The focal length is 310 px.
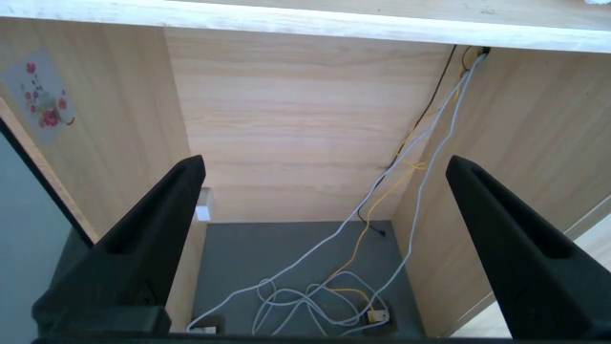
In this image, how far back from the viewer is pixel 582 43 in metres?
0.283

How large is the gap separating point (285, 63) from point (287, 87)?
65mm

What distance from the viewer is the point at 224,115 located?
0.875 m

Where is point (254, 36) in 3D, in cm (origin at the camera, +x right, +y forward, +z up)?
(-11.5, 74.1, 33.5)

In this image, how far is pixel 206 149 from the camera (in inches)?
37.62

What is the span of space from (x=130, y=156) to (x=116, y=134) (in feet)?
0.190

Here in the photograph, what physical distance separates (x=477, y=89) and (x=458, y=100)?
5.8 centimetres

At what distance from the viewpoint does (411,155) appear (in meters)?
1.043

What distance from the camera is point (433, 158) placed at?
98.1cm

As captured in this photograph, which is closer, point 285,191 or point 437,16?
point 437,16

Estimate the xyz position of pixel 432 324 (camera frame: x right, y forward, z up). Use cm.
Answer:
(39.3, 100.7, -43.2)

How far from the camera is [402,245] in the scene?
1.191 metres

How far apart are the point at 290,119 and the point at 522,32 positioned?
678 millimetres

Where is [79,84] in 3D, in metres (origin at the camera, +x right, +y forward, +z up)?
(-0.285, 0.413, 0.126)

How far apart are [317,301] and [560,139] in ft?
2.600

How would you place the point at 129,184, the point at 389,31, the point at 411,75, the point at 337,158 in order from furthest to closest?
1. the point at 337,158
2. the point at 411,75
3. the point at 129,184
4. the point at 389,31

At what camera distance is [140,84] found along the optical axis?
599 millimetres

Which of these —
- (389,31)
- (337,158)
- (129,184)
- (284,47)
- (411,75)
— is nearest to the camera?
(389,31)

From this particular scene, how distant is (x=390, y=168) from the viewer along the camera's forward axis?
42.57 inches

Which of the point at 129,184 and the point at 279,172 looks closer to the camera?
the point at 129,184

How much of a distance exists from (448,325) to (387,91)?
0.677 m

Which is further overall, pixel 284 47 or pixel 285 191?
pixel 285 191

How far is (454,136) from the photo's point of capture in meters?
0.885
